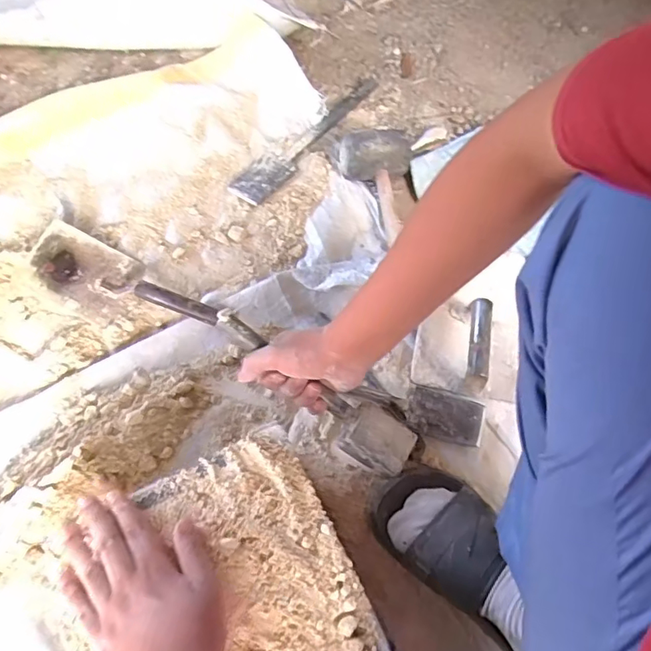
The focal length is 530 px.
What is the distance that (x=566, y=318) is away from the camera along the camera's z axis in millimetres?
292

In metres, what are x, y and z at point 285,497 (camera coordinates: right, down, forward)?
(-0.037, 0.161, 0.494)

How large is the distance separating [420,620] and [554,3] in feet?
3.616

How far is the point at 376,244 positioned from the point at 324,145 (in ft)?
0.631

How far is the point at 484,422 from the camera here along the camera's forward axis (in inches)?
25.87

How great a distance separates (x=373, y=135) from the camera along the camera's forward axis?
2.495 ft

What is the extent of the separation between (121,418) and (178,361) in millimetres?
106

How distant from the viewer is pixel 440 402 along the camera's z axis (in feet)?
2.127

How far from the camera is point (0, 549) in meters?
0.563

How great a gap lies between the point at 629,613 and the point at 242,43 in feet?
3.002

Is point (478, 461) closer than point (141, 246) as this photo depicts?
Yes

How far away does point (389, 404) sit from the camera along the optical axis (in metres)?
0.652

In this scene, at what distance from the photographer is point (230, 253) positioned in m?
0.761

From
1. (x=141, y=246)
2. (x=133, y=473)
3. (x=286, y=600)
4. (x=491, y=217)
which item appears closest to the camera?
(x=491, y=217)

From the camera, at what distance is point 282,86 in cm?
84.3

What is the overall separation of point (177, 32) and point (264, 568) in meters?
0.845

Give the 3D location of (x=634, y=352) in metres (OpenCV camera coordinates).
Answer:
(0.157, 0.014, 0.268)

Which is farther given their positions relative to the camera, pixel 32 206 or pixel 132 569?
pixel 32 206

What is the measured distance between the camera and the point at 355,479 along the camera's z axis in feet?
2.048

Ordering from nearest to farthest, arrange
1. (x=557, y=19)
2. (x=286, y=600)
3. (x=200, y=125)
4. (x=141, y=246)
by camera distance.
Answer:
(x=286, y=600) < (x=141, y=246) < (x=200, y=125) < (x=557, y=19)

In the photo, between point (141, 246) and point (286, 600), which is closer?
point (286, 600)

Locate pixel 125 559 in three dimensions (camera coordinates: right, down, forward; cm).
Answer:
(-16.9, 19.8, 44.7)

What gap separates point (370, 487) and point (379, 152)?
1.525 feet
